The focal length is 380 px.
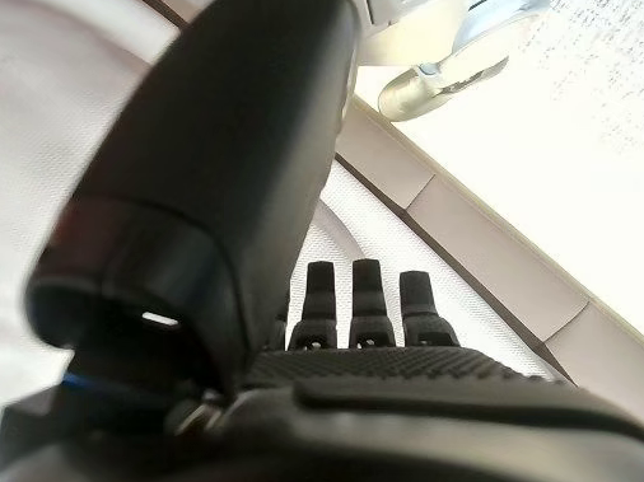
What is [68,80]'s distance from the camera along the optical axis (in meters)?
0.366

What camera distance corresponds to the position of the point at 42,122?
355 millimetres

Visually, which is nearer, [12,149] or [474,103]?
[12,149]

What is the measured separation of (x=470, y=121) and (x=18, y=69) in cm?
55.5

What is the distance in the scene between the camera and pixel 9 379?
0.404 m

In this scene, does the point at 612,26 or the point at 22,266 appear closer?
the point at 22,266

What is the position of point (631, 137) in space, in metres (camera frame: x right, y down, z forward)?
(0.426, -0.142, 0.538)

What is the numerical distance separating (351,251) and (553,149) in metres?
0.369

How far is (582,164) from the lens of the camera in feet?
1.845

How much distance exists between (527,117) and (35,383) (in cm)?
70.1

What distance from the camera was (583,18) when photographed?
19.95 inches

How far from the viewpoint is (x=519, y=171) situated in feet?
1.921

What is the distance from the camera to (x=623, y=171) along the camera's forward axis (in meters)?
0.554

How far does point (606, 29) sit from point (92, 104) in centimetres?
61.8

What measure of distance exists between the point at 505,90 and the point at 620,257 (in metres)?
0.312

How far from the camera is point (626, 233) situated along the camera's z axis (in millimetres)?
583

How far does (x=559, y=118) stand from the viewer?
1.803ft

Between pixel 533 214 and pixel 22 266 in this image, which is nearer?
pixel 22 266

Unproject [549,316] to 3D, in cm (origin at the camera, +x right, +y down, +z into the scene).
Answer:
(30.4, 10.1, 51.8)

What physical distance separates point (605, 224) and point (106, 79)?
0.682 m

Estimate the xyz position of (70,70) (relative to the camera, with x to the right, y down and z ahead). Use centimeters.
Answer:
(-24.2, -16.4, 37.0)
